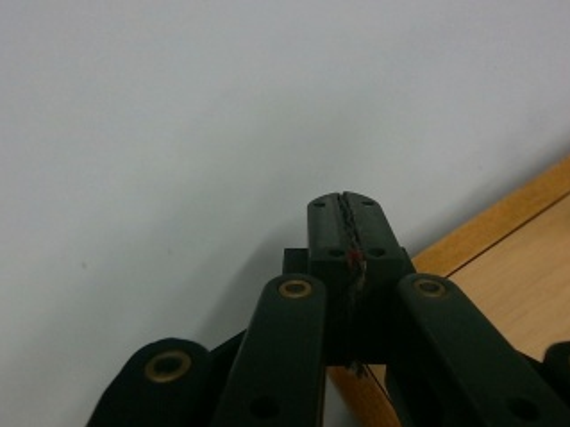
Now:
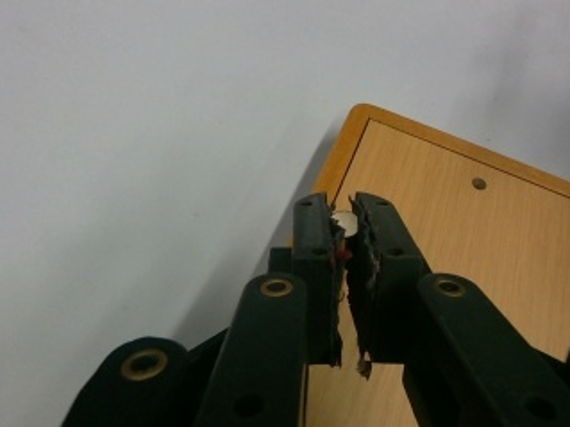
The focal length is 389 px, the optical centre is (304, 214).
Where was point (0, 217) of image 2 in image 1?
[282, 148]
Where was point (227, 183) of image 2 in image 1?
[508, 132]
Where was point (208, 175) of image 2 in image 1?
[485, 123]
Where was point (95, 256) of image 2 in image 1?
[377, 197]
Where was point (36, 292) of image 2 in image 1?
hidden
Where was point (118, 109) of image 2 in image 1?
[380, 45]
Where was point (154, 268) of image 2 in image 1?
[439, 218]
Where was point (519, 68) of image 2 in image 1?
out of view
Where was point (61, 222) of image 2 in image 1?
[339, 159]
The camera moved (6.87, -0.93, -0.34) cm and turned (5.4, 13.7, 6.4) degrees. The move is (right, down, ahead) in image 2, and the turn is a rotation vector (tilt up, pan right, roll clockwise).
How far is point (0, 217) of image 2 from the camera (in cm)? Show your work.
In image 1: (282, 148)
Lens distortion: small
Corrected for the turn = (282, 148) rotated by (-5.4, -13.7, -6.4) degrees = (181, 191)
Parallax in x = 181 - 0 = 181 px
Pixels from centre = 181 - 304 = -123 px
Depth = (focal length * move right - pixels from centre * move ahead) / parallax = (389 * 6.87 - (-123) * (-0.34)) / 181 = (2672.43 - 41.82) / 181 = 2630.61 / 181 = 14.5 cm
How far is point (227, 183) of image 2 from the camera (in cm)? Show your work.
In image 1: (508, 132)
Lens distortion: small
Corrected for the turn = (508, 132) rotated by (-5.4, -13.7, -6.4) degrees = (392, 160)
Parallax in x = 392 - 227 = 165 px
Pixels from centre = 392 - 304 = 88 px
Depth = (focal length * move right - pixels from centre * move ahead) / parallax = (389 * 6.87 - 88 * (-0.34)) / 165 = (2672.43 - (-29.92)) / 165 = 2702.35 / 165 = 16.4 cm
